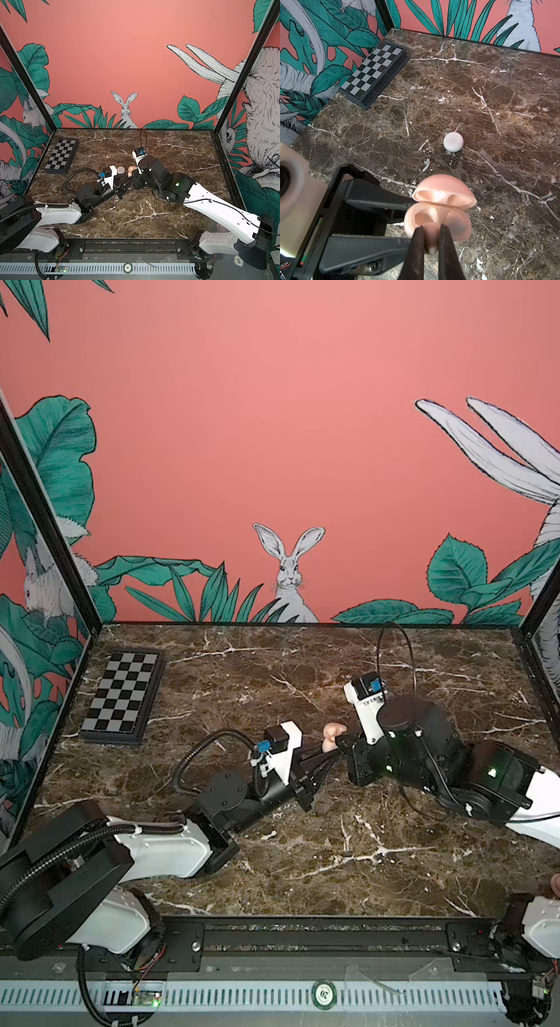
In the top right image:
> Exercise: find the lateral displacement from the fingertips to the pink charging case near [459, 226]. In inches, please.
right 0.9 in
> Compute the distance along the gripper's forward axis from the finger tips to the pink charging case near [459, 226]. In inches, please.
~0.5 in
